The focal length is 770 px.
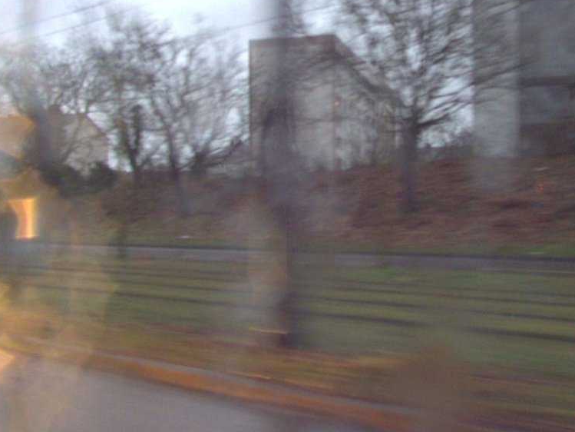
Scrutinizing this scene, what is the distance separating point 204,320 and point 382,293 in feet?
14.5

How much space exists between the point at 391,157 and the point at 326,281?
2137 cm

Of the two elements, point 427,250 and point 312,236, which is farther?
point 312,236

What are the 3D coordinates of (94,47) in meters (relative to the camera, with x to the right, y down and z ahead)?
(-6.21, -5.28, 24.64)

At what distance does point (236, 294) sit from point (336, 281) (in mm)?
3266

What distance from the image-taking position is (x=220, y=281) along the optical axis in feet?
52.3

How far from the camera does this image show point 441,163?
3391 cm

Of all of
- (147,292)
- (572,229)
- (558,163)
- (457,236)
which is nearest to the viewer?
(147,292)

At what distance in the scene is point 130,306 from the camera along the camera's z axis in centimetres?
1154

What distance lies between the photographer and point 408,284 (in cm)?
1522

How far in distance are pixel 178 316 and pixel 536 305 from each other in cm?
502

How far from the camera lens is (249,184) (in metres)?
40.1

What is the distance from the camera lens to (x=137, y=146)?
157 ft

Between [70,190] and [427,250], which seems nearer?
[427,250]

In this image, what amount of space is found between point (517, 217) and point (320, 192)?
1070cm

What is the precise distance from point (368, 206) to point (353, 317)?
22.6m

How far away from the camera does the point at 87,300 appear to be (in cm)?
1178

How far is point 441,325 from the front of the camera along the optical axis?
9089 millimetres

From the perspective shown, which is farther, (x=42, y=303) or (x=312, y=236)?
(x=312, y=236)

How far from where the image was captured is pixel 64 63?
66.3 m

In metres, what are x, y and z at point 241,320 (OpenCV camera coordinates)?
(-0.59, 1.28, 9.80)

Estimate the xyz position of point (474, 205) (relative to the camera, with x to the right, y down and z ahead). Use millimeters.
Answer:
(7090, -391, 28814)

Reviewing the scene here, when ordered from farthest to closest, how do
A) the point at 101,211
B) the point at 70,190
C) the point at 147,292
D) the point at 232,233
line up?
the point at 70,190, the point at 101,211, the point at 232,233, the point at 147,292
